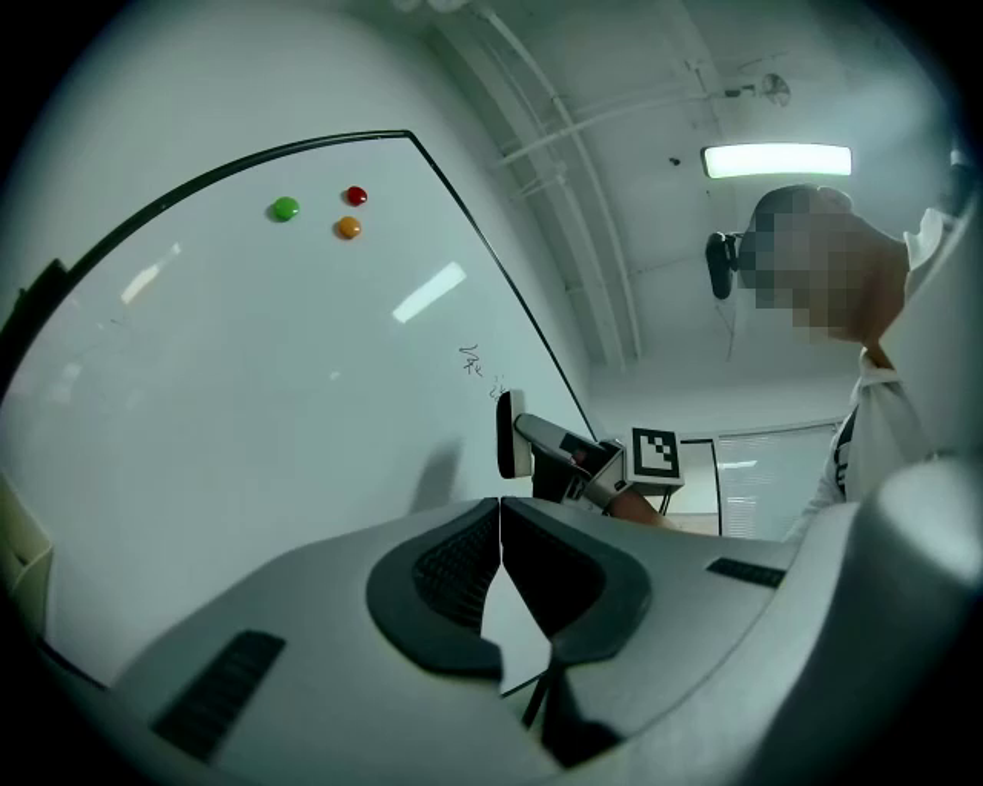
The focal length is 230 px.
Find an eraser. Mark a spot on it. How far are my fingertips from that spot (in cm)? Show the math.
Where the fingertips would meet: pixel (509, 495), depth ~ 11.0 cm
Eraser: pixel (509, 433), depth ~ 27.0 cm
Ahead = object depth - fingertip depth = 27.0 - 11.0 = 16.0 cm
Right of the fingertips ~ 1.1 cm
Down from the fingertips ~ 0.0 cm
Total distance = sqrt(ahead**2 + right**2 + down**2) = sqrt(16.0**2 + 1.1**2 + 0.0**2) = 16.0 cm
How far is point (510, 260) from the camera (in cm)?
131.0
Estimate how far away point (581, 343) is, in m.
2.545
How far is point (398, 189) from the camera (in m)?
0.291
